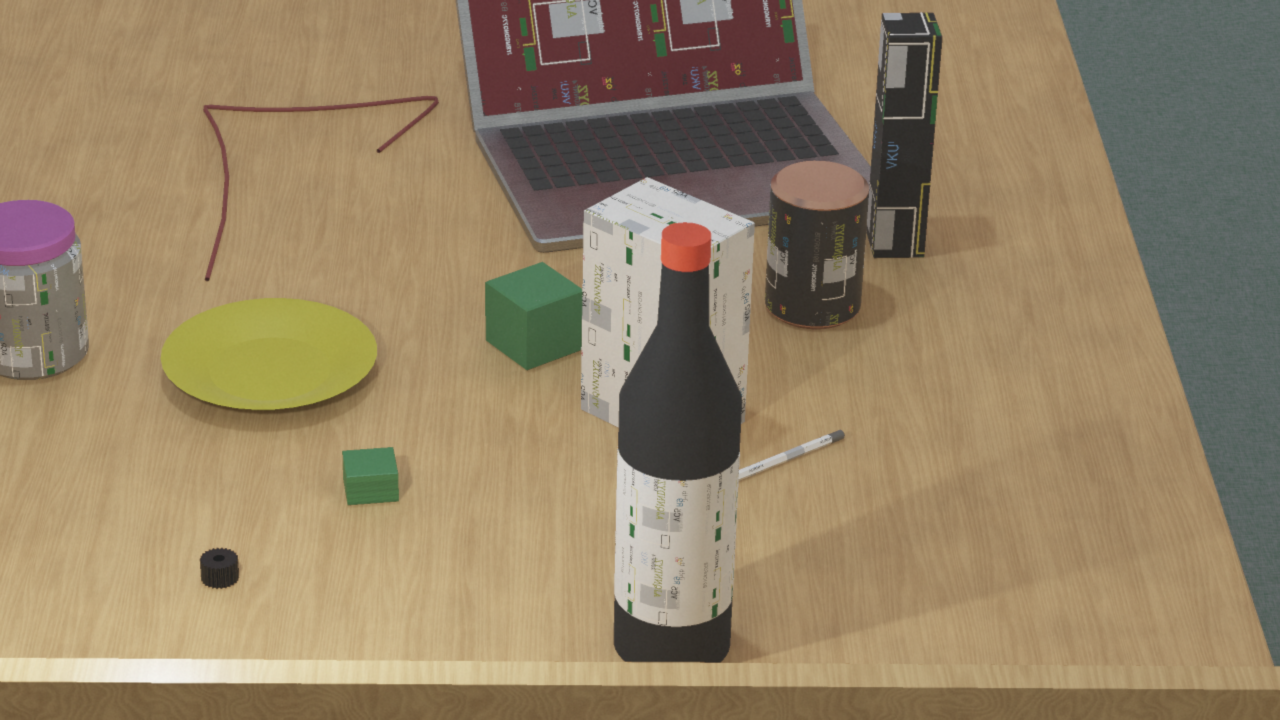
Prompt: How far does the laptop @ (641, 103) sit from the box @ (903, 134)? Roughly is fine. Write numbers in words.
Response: thirty-two centimetres

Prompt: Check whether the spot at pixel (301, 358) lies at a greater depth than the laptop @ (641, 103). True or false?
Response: false

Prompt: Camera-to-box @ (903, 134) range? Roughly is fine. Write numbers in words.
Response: two hundred thirty-four centimetres

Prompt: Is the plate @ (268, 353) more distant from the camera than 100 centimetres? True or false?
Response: true

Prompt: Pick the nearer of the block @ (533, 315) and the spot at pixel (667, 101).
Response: the block @ (533, 315)

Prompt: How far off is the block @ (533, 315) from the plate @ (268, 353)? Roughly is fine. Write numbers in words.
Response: twenty centimetres

